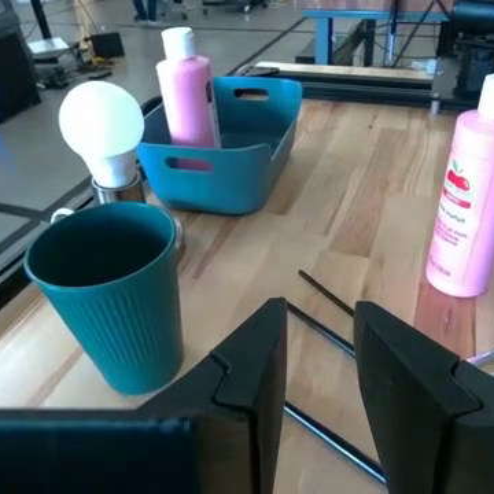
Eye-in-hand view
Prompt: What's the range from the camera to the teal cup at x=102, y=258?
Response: 287 mm

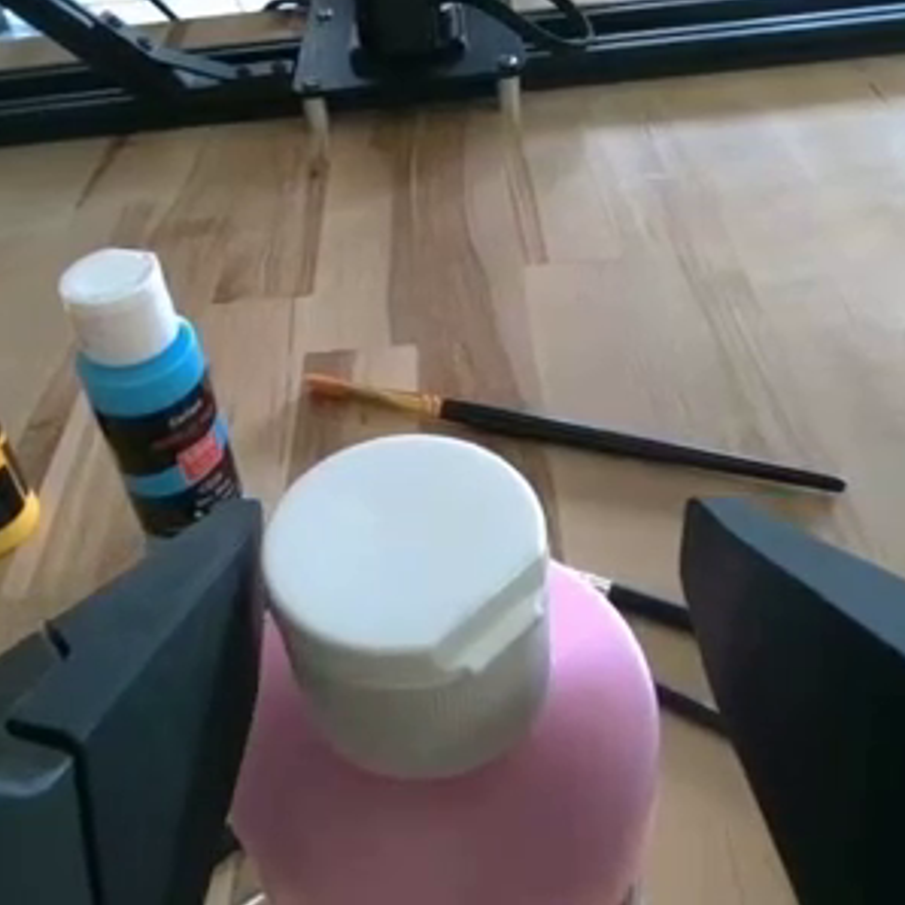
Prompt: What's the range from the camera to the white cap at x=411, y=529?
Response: 92 mm

